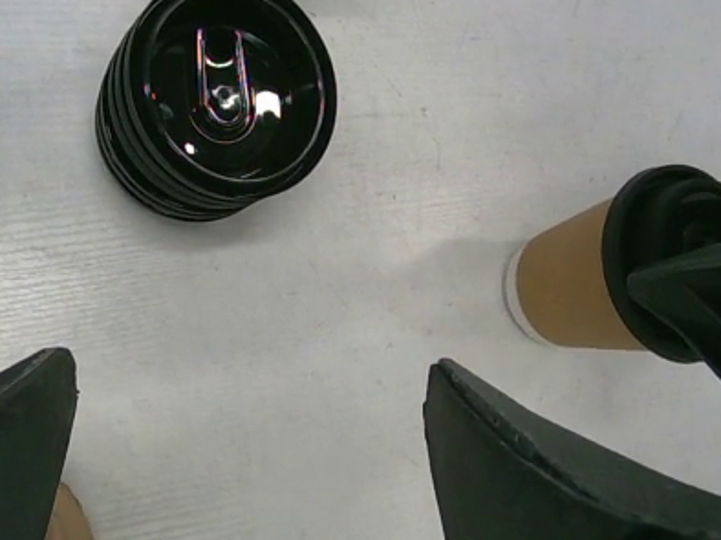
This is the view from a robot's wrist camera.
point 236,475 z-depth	13.2 inches
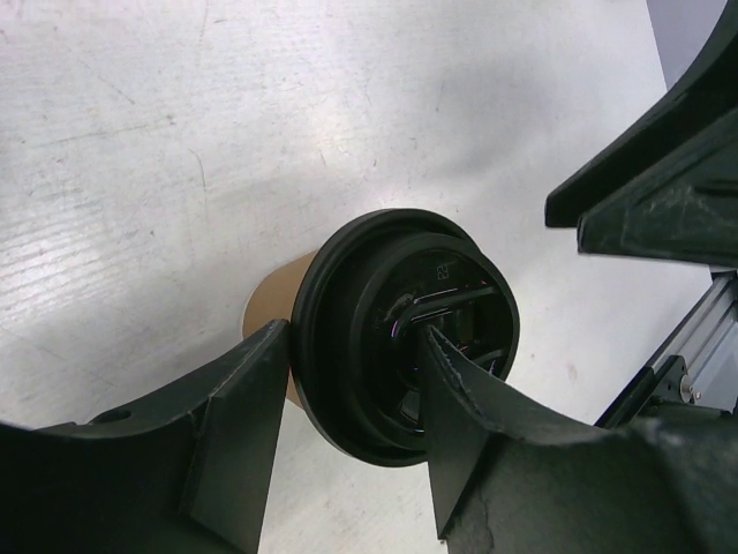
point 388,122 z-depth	11.0 inches
